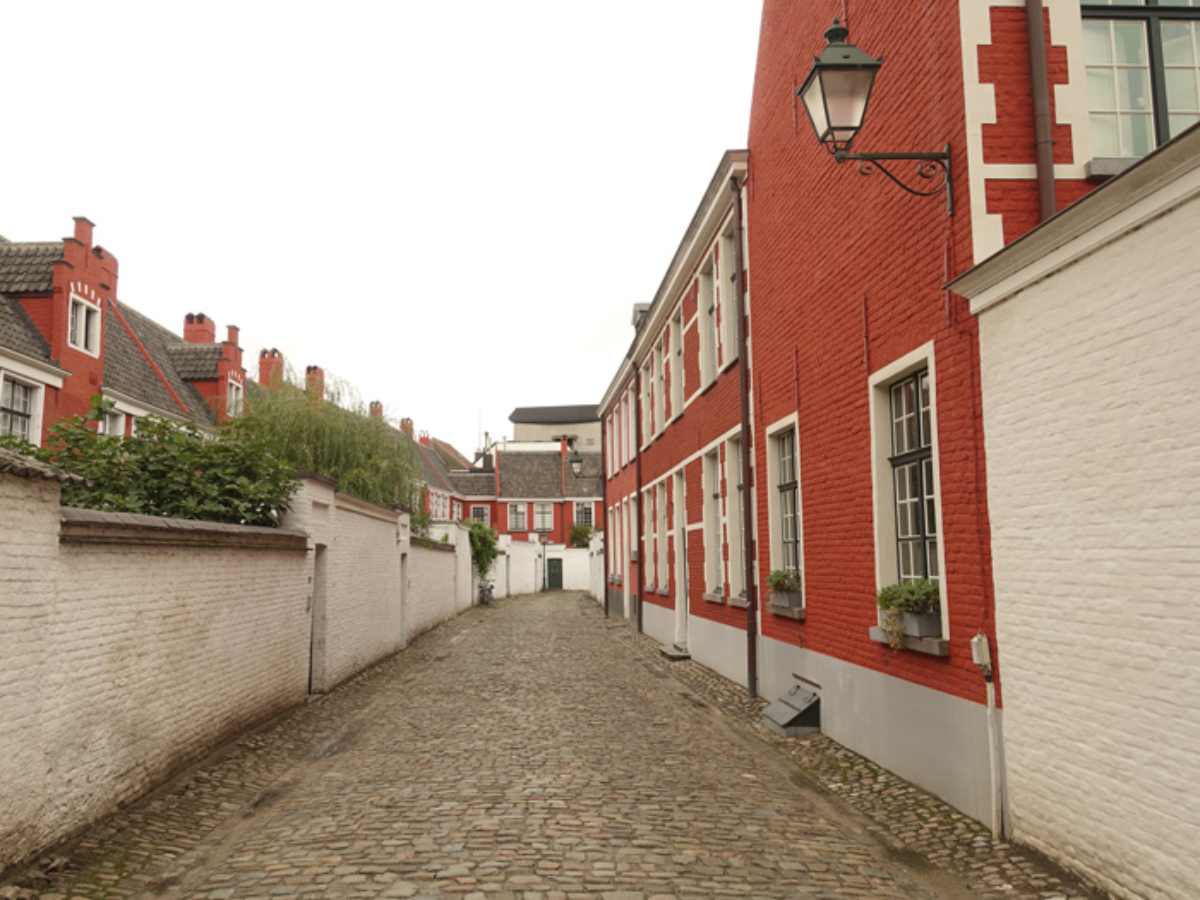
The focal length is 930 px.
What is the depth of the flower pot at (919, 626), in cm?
644.5
